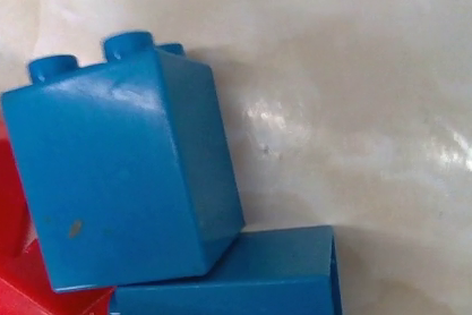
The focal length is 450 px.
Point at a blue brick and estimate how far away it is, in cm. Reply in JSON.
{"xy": [120, 143], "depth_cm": 7.6}
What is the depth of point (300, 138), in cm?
10.0
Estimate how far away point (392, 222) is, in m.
0.098
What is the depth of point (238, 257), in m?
0.090
